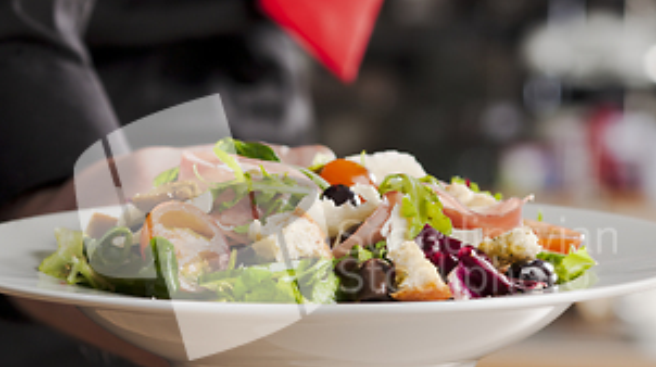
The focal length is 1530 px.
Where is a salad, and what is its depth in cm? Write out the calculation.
Position in the image: (313, 235)
Endpoints: (57, 231), (583, 239)
Apparent size = sqrt((583 - 57)**2 + (239 - 231)**2) = 526 px
True size ~ 20.3 cm
Depth = focal length * true size / apparent size = 1530 * 20.3 / 526 = 59.0 cm
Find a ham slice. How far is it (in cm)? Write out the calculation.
Position in the image: (483, 216)
Endpoints: (442, 207), (522, 220)
Apparent size = sqrt((522 - 442)**2 + (220 - 207)**2) = 81 px
True size ~ 3.3 cm
Depth = focal length * true size / apparent size = 1530 * 3.3 / 81 = 62.3 cm
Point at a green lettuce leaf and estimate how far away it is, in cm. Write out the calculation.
Position in the image: (274, 283)
Endpoints: (200, 285), (337, 281)
Apparent size = sqrt((337 - 200)**2 + (285 - 281)**2) = 137 px
True size ~ 4.9 cm
Depth = focal length * true size / apparent size = 1530 * 4.9 / 137 = 54.7 cm
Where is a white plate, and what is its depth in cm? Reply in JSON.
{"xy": [333, 331], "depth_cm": 53.4}
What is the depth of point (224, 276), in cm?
56.8
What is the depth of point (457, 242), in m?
0.598
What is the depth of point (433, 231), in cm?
60.2
